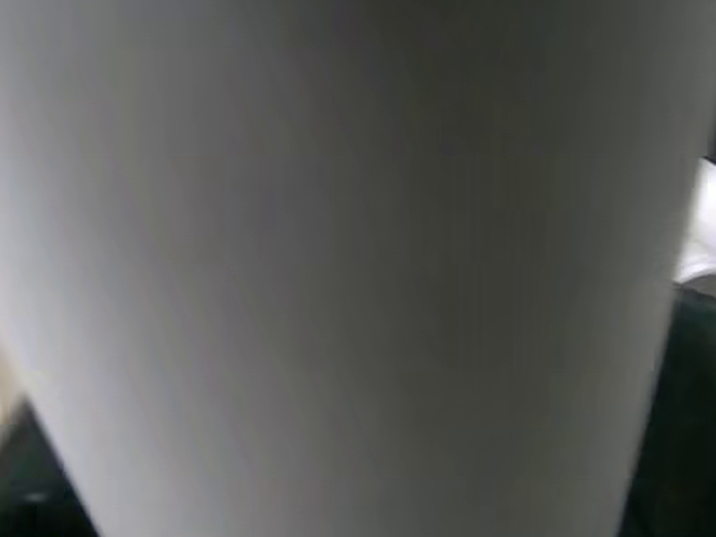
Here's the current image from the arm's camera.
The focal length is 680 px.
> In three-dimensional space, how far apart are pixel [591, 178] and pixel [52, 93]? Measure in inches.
1.5
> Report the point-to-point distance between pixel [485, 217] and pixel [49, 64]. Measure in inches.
1.3
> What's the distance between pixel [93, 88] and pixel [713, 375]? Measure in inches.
2.4
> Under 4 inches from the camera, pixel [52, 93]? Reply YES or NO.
YES
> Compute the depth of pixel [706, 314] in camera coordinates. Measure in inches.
2.7
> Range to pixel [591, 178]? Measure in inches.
2.0
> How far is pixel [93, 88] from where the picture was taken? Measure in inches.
1.7
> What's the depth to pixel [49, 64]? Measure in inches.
1.7
